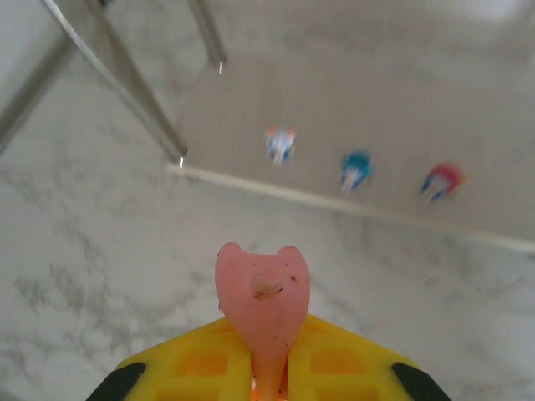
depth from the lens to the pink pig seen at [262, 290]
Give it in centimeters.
7.9 centimeters

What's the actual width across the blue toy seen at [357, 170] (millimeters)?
33 millimeters

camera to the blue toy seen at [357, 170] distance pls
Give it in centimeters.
35.0 centimeters

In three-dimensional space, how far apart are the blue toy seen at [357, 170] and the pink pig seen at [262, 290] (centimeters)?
29.2 centimeters

